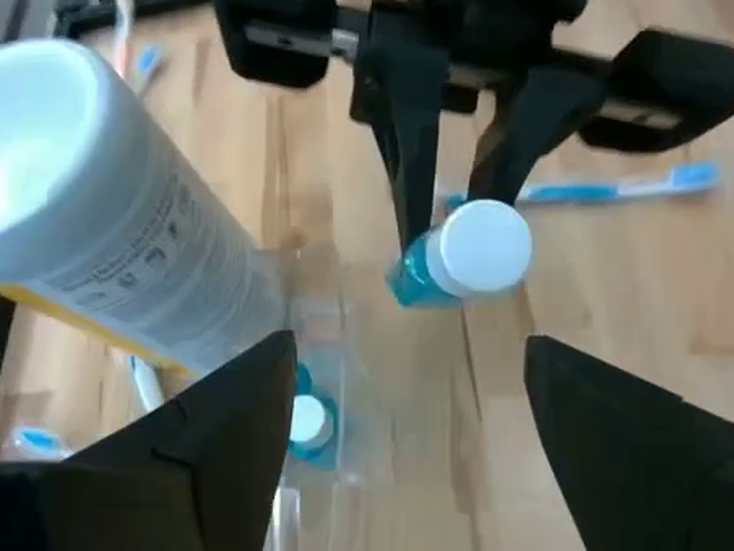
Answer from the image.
The forward offset of the blue-and-white toothbrush at column 692, row 177 from the gripper's fingertips along the gripper's pointing direction is 25.9 cm.
I need to move sideways to line up with the blue-and-white toothbrush at column 692, row 177, and the move is 21.4 cm right.
